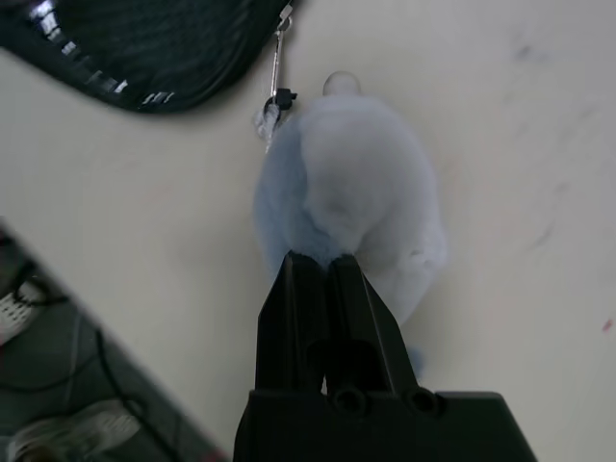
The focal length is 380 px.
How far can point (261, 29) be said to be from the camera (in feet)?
0.586

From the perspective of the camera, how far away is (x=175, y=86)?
0.584 ft

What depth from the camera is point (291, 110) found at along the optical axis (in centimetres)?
19.4

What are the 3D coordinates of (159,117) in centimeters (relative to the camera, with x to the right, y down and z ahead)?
(-7.1, -5.5, 18.5)

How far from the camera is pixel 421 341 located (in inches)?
9.58

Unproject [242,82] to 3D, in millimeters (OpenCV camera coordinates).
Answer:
(-30, -73, 187)

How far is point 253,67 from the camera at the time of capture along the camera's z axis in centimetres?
18.7

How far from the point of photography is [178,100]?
0.592 feet

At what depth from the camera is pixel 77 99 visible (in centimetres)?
17.9

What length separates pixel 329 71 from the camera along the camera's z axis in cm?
18.8

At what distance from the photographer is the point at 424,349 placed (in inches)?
9.68

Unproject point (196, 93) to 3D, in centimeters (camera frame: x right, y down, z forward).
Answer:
(-5.1, -6.6, 18.1)
